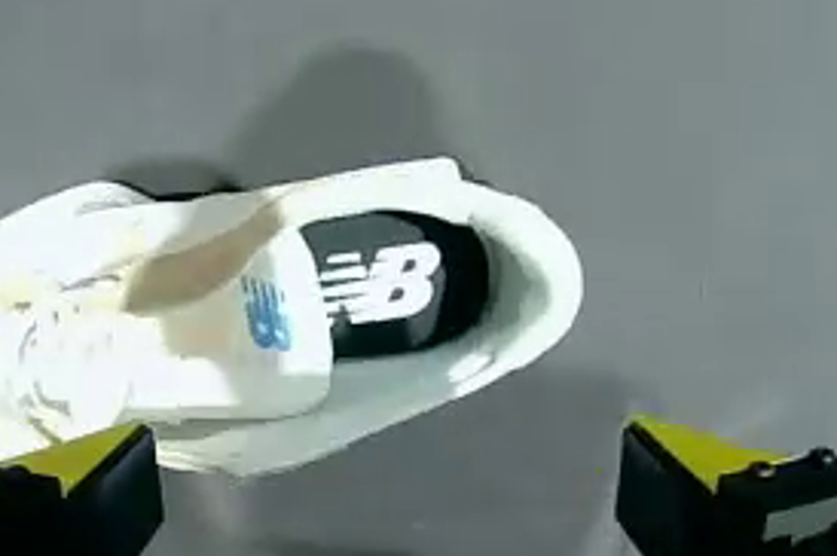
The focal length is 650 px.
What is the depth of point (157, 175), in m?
0.275
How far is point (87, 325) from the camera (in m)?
0.188
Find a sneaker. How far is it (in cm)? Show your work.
Position in the image: (227, 325)
Opposite edges: (212, 193), (232, 471)
Size in the image = √((232 - 212)² + (471 - 193)²) = 279 px
Physical size ≈ 9.2 cm
Distance from the camera = focal length · physical size / size in the image = 650 · 9.2 / 279 = 21.4 cm
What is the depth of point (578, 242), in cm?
31.4
